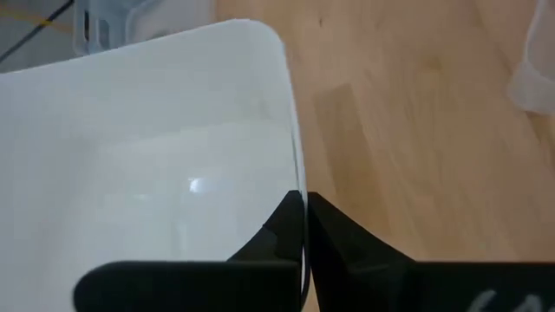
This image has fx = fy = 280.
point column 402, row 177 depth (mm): 288
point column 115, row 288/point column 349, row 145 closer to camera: point column 115, row 288
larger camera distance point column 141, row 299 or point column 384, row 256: point column 384, row 256
